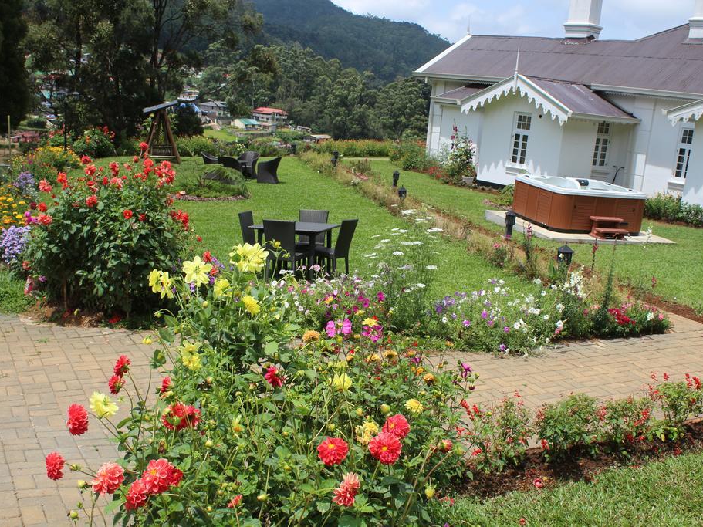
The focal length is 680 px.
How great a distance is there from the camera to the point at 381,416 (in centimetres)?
376

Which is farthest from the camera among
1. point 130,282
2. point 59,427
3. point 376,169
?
point 376,169

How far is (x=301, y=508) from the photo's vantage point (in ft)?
9.64

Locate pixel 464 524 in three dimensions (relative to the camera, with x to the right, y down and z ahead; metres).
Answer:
(0.63, 1.44, 3.73)

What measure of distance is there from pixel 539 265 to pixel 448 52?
19787mm

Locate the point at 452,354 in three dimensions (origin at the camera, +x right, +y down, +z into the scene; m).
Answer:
(1.05, 0.94, 7.00)

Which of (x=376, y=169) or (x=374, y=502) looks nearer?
(x=374, y=502)

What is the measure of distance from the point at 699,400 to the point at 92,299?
6.05 meters

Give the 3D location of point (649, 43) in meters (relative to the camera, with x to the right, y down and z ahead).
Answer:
(9.81, -7.24, 22.22)

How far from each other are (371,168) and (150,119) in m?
10.5

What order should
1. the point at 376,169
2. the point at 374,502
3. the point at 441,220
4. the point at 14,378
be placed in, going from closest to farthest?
the point at 374,502 < the point at 14,378 < the point at 441,220 < the point at 376,169

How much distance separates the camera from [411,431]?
346cm

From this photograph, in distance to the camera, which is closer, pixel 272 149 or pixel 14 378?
pixel 14 378

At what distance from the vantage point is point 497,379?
6.41 m

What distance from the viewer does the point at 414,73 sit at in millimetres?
26282

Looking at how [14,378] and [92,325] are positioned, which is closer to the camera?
[14,378]

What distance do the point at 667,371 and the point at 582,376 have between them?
106cm

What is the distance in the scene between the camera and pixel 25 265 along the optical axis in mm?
7832

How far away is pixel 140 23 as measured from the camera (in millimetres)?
28525

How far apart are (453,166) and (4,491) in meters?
20.4

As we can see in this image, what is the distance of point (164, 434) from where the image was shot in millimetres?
3115

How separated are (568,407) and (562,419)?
0.14 m

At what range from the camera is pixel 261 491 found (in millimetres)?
2897
